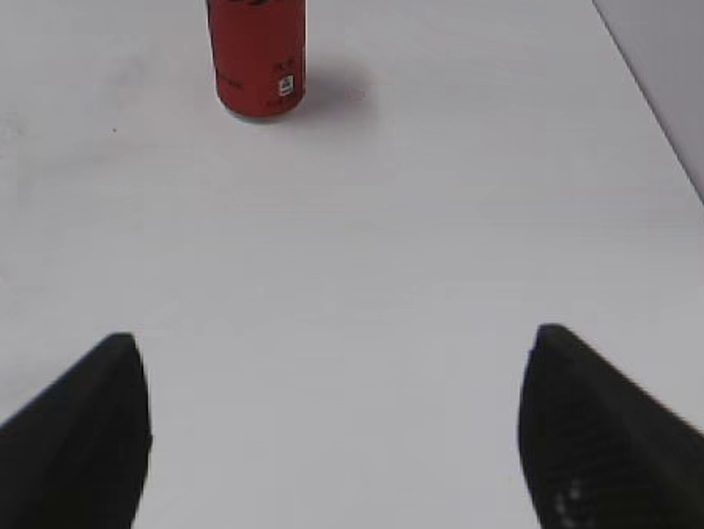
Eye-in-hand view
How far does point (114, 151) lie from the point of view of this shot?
445 millimetres.
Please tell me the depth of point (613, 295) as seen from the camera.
406 millimetres.
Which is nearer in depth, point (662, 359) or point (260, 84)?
Point (662, 359).
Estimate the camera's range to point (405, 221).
428 millimetres.
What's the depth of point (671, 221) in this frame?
439 millimetres.
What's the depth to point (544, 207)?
439 millimetres.
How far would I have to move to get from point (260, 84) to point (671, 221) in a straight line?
247 millimetres.
